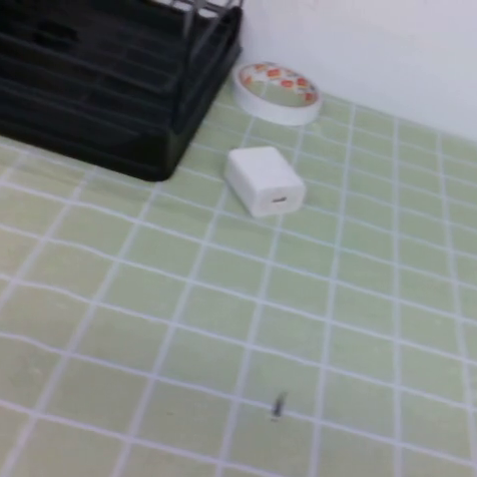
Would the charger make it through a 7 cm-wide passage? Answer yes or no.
yes
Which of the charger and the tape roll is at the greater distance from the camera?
The tape roll, it's more distant.
